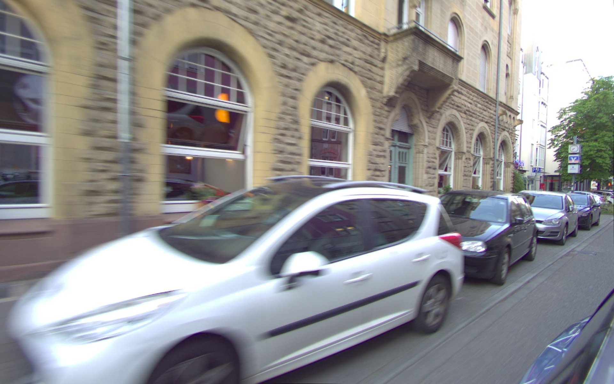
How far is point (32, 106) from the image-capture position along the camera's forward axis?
4.58 m

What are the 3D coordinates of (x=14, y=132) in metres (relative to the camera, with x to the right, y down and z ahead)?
(-4.05, -0.75, 4.46)

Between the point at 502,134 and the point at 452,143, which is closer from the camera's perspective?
the point at 452,143

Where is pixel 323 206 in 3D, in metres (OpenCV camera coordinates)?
(0.17, 0.14, 2.55)

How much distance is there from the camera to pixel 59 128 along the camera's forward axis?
14.1 feet

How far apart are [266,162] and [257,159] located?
19cm

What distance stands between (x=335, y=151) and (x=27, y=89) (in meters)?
6.49

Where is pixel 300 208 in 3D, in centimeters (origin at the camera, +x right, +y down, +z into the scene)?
(-2, 15, 252)

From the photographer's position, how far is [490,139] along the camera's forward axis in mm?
15054

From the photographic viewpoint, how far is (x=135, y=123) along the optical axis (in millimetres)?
4838

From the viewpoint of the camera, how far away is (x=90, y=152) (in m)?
4.49

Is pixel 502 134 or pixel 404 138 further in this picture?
pixel 502 134

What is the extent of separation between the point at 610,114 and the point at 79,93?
116ft

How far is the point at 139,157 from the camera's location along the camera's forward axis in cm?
487

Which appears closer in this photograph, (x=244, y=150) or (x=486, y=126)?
(x=244, y=150)

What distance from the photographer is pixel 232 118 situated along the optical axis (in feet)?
22.0

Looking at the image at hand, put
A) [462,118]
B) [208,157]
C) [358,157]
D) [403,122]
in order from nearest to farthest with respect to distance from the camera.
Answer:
[208,157] < [358,157] < [403,122] < [462,118]

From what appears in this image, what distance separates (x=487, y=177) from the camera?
15327 mm

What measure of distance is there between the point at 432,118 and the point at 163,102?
8985mm

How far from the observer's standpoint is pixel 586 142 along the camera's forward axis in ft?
85.0

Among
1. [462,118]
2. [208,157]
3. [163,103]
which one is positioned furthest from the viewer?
[462,118]

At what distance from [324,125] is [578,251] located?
7.08m

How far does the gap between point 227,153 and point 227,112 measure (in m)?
1.06
